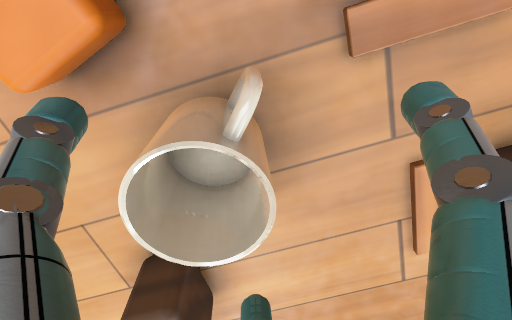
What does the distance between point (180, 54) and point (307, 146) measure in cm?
13.1

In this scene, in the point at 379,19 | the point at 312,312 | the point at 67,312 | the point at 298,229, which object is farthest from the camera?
the point at 312,312

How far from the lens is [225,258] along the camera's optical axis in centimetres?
18.8

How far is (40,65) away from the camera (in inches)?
6.66

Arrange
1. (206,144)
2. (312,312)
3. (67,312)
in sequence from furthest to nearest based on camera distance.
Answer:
(312,312)
(206,144)
(67,312)

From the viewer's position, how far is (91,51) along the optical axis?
19.0 centimetres

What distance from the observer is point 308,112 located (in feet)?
0.794

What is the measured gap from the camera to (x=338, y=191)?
0.926ft

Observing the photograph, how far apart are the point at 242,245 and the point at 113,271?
0.693ft

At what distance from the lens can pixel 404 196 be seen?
11.37 inches

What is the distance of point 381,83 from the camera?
233 mm

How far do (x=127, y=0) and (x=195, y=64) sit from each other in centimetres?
6.1

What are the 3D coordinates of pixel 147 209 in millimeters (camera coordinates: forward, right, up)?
(193, -74, -34)

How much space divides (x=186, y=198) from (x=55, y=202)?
0.171m

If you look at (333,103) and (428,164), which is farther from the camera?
(333,103)

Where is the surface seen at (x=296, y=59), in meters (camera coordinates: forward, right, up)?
(0.221, 0.032, 0.078)

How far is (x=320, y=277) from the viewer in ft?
1.117

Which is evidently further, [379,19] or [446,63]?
[446,63]

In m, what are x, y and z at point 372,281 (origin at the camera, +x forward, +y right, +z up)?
(0.348, 0.143, -0.149)

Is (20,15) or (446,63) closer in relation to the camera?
(20,15)

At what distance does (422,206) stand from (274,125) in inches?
6.78

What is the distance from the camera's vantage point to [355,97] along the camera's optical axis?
0.780 ft

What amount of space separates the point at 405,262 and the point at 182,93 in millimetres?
311
